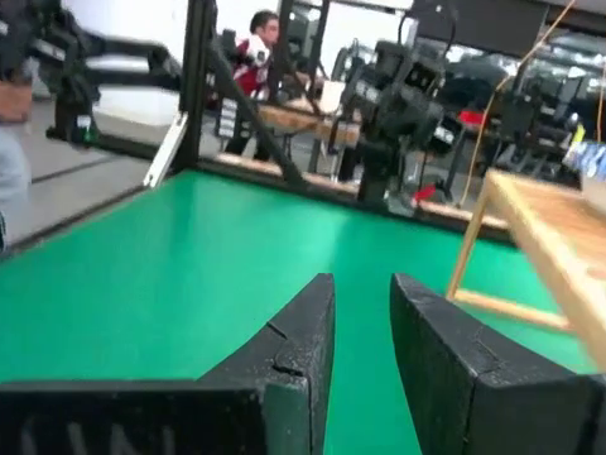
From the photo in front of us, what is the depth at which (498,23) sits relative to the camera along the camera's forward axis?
4.614 metres

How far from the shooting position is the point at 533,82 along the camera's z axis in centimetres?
458.6

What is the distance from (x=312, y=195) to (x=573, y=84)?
5091mm

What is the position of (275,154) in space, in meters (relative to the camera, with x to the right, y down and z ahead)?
(-0.051, -0.140, 0.808)

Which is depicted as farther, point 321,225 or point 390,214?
point 390,214

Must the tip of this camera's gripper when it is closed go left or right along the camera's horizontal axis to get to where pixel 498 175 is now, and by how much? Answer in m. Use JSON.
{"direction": "right", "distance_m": 0.206}

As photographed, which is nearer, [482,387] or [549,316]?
[482,387]

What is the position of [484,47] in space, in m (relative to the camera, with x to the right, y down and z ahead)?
(2.137, -2.121, 4.706)

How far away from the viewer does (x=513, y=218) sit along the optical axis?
1.100 feet

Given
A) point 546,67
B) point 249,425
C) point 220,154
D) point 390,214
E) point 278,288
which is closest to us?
point 249,425

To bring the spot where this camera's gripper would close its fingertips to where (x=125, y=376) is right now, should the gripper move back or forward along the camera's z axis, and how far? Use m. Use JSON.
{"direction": "forward", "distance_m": 0.204}

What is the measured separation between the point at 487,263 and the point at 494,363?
0.641 metres

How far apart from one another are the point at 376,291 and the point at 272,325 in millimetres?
436

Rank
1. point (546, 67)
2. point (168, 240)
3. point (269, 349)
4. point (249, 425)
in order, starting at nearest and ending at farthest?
point (249, 425) < point (269, 349) < point (168, 240) < point (546, 67)

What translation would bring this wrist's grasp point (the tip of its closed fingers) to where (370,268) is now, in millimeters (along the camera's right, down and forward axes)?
(74, 36, 446)

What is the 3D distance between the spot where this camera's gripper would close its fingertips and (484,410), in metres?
0.055

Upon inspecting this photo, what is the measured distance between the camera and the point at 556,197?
1.200ft

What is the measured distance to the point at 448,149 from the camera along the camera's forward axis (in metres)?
0.602

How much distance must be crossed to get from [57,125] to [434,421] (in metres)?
0.966

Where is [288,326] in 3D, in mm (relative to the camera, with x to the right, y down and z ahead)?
(-2, 18, 75)

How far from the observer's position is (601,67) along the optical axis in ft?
14.749

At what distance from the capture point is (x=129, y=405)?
3.6cm

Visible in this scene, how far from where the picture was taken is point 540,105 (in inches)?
177.86

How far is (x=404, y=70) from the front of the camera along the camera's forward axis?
22.96 inches

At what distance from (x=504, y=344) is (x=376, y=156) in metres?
0.702

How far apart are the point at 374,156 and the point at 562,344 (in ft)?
1.409

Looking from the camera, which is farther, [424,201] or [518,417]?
[424,201]
